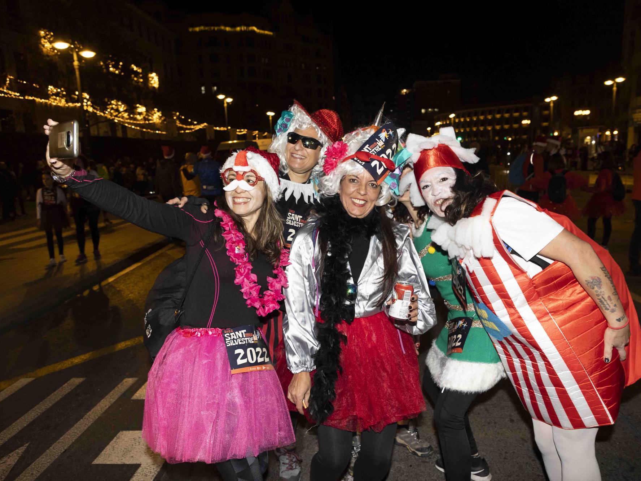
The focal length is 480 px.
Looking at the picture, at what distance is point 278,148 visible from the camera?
3744mm

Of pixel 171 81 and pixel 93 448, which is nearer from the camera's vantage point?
pixel 93 448

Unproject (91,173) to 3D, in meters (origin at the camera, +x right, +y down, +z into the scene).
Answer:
(-1.15, -0.34, 2.42)

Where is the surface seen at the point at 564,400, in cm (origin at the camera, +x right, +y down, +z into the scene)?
(110, 72, 211)

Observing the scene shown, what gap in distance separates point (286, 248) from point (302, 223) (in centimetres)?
58

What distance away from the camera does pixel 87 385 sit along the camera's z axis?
4418mm

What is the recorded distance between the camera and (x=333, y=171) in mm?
2610

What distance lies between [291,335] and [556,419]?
131 cm

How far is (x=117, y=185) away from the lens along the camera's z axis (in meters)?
2.25

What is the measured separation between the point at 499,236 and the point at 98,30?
27513 millimetres

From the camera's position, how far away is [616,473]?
285 cm

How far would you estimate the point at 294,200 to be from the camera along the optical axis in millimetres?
3467

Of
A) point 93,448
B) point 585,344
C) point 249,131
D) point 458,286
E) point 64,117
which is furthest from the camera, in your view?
point 249,131

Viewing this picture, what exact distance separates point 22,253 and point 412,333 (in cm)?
1030

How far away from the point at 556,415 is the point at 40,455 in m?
3.33

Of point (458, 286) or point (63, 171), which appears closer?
point (63, 171)

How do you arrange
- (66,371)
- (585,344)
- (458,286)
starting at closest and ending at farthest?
(585,344) < (458,286) < (66,371)

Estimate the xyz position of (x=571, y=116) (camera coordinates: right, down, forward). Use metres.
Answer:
(35.63, -17.66, 66.63)

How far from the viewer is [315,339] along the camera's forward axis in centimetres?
239

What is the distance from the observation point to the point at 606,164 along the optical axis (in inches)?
308

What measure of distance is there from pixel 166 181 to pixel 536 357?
10.5m

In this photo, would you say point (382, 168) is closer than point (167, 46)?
Yes

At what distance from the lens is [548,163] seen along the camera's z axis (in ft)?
24.7
